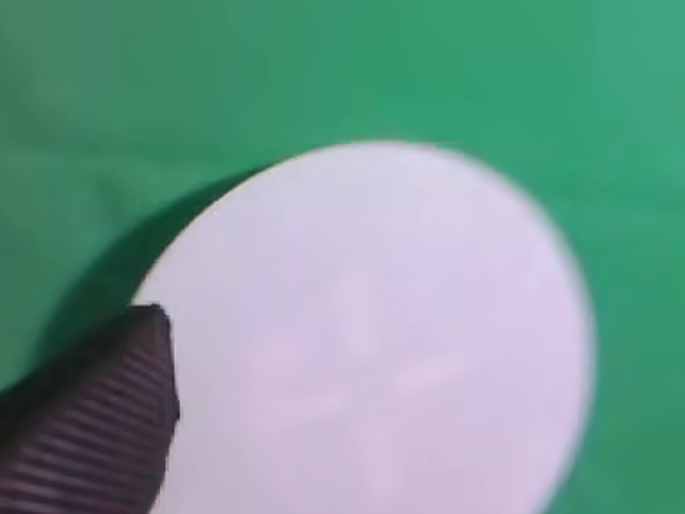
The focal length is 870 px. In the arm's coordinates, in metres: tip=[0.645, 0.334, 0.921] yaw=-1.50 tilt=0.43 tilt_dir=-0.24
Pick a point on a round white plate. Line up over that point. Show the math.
Round white plate: pixel (369, 369)
Going straight down, the gripper lands at: (419, 282)
Error right in the picture ≈ -0.013 m
Error up in the picture ≈ -0.022 m
Picture right, in the arm's axes = (cos(yaw), sin(yaw)) = (cos(-1.50), sin(-1.50)) = (0.071, -0.997)
Picture up, in the arm's axes = (-sin(yaw), cos(yaw)) = (0.997, 0.071)
Move = error right × picture right + error up × picture up = -0.013 × (0.071, -0.997) + (-0.022) × (0.997, 0.071) = (-0.023, 0.011) m
Goal = tip + move = (0.645, 0.334) + (-0.023, 0.011) = (0.622, 0.345) m
Length of the move = √((-0.023)² + 0.011²) = 0.025 m
Already lined up (within 0.02 m)? 0.025 ≥ 0.02, so no
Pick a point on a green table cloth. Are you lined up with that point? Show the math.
Green table cloth: pixel (607, 13)
Going straight down, the gripper lands at: (419, 282)
Error right in the picture ≈ 0.050 m
Error up in the picture ≈ 0.071 m
Picture right, in the arm's axes = (cos(yaw), sin(yaw)) = (cos(-1.50), sin(-1.50)) = (0.071, -0.997)
Picture up, in the arm's axes = (-sin(yaw), cos(yaw)) = (0.997, 0.071)
Move = error right × picture right + error up × picture up = 0.050 × (0.071, -0.997) + 0.071 × (0.997, 0.071) = (0.074, -0.045) m
Goal = tip + move = (0.645, 0.334) + (0.074, -0.045) = (0.719, 0.289) m
Length of the move = √(0.074² + (-0.045)²) = 0.087 m
Lined up (within 0.02 m)? 0.087 ≥ 0.02, so no
